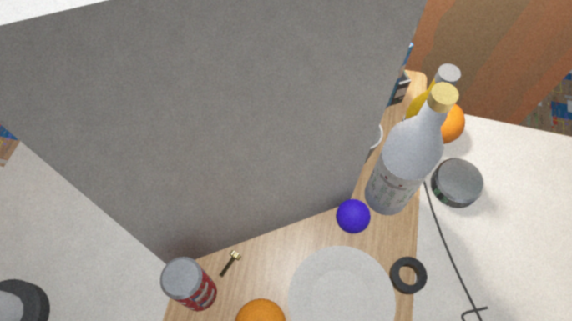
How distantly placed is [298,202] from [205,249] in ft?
0.542

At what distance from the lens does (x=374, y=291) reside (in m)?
0.635

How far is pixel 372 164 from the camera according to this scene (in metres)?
0.742

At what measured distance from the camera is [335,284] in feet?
2.110

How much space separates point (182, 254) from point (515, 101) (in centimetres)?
102.9

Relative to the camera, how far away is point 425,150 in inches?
20.15

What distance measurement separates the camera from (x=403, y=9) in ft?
1.029

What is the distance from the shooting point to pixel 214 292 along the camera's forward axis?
2.012 feet

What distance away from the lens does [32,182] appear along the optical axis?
72.8 centimetres

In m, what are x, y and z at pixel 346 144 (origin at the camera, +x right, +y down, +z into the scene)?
(0.074, -0.019, 0.493)

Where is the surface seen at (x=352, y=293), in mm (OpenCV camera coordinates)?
(104, 207, 637)

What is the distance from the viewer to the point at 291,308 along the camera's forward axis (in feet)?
2.023

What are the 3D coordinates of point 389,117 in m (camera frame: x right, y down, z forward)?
(0.200, -0.082, 0.787)

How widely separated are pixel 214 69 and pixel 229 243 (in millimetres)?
416

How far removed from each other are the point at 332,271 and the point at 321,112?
13.22 inches

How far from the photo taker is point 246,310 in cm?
57.3
